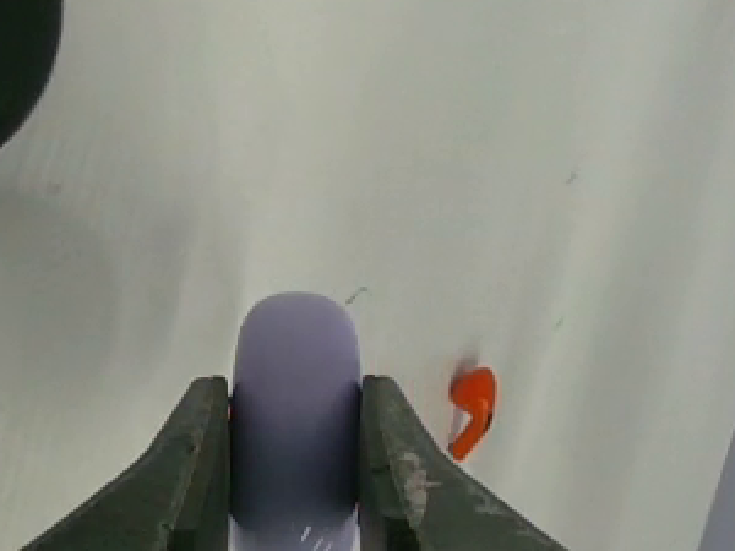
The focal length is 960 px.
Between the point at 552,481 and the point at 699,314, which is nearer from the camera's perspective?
the point at 552,481

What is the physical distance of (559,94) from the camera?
315mm

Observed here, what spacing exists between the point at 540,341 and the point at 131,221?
208mm

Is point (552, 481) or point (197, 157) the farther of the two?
point (552, 481)

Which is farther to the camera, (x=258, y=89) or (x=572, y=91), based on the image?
(x=572, y=91)

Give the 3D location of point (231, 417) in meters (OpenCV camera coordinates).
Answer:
(-0.021, 0.021, 0.144)

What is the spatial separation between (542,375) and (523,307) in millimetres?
41

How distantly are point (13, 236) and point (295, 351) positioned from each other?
53 millimetres

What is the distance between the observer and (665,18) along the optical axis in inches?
14.74

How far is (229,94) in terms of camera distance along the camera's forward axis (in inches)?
7.49

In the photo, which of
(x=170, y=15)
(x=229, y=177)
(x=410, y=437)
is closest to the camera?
(x=410, y=437)

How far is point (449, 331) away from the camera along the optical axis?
0.292 meters

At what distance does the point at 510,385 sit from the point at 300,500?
0.211 meters

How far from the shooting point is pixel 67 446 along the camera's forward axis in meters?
0.178

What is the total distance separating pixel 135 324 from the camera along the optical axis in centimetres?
18.5

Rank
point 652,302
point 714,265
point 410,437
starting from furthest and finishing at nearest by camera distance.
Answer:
point 714,265 > point 652,302 > point 410,437

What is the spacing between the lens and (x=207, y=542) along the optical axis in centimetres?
10.8

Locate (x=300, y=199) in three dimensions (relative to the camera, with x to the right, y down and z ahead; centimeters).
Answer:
(-1.5, -1.7, 21.7)

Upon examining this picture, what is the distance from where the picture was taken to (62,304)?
169mm

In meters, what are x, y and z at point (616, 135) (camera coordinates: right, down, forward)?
(0.092, -0.052, 0.362)

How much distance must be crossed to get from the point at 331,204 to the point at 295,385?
0.301 ft

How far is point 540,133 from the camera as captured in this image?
31.0 cm

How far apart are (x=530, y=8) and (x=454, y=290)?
0.086m
